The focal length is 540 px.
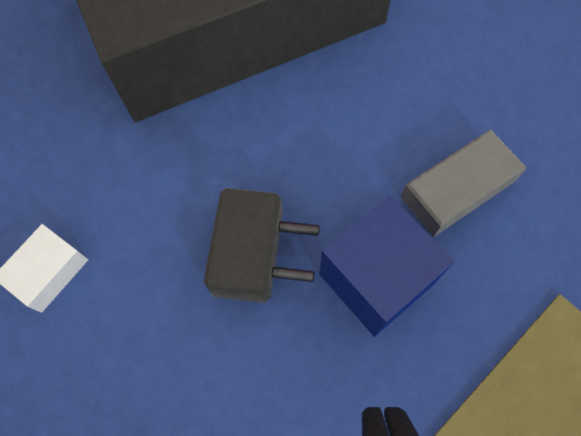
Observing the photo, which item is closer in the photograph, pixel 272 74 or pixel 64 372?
pixel 64 372

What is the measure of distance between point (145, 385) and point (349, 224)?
102 millimetres

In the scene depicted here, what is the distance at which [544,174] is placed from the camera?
23.4 centimetres

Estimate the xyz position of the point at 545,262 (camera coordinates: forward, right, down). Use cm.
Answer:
(22.0, 10.3, 1.8)

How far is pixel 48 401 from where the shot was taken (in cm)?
20.5

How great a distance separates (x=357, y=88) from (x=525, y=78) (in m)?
0.078

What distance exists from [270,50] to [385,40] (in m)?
0.058

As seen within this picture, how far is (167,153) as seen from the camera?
0.242 metres

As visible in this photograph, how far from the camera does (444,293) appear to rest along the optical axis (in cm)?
21.6

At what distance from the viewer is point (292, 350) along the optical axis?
0.210 metres

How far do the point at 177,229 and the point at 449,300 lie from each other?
0.377 feet

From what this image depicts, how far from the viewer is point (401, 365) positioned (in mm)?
207

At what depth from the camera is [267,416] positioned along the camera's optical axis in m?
0.201

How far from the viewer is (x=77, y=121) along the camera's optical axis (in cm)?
24.9

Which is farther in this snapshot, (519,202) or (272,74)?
(272,74)

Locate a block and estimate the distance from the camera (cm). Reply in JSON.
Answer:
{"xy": [383, 264], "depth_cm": 18.7}

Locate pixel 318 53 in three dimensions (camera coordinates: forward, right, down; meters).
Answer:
(0.259, 0.013, -0.079)

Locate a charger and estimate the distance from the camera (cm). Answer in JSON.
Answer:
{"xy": [250, 246], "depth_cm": 20.3}

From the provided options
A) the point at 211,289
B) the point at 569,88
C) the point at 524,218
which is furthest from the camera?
the point at 569,88
